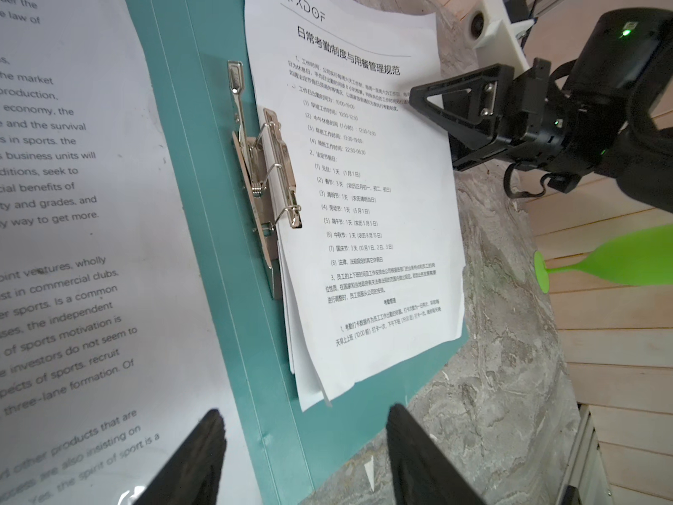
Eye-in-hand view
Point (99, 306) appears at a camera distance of 11cm.
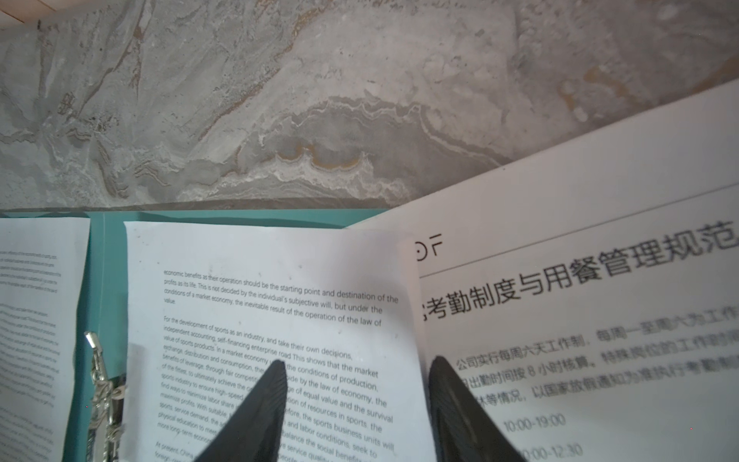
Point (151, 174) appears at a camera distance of 18cm.
